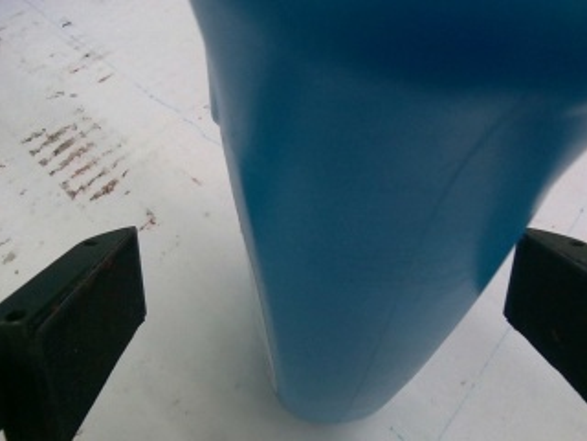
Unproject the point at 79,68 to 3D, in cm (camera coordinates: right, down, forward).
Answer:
(-14.4, -10.2, 26.4)

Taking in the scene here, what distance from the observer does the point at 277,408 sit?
152 millimetres

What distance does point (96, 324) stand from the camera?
0.073 meters

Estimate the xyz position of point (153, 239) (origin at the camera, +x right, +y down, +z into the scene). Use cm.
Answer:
(-6.8, 0.9, 19.2)

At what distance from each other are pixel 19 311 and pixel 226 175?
0.522ft

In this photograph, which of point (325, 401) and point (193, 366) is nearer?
point (325, 401)

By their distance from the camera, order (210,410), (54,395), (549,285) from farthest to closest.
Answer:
(210,410), (549,285), (54,395)

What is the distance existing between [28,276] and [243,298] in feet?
0.330

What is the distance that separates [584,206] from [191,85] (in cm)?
23.4

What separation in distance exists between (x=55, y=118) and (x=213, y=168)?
108 millimetres

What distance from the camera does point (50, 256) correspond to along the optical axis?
18.6 centimetres

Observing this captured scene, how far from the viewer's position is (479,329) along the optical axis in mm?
170

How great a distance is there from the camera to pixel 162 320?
170 millimetres

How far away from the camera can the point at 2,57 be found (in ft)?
0.887

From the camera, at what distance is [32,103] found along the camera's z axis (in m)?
0.245

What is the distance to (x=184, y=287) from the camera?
178 mm

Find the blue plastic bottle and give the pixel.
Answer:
(375, 184)

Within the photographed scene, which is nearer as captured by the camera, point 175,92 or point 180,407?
point 180,407
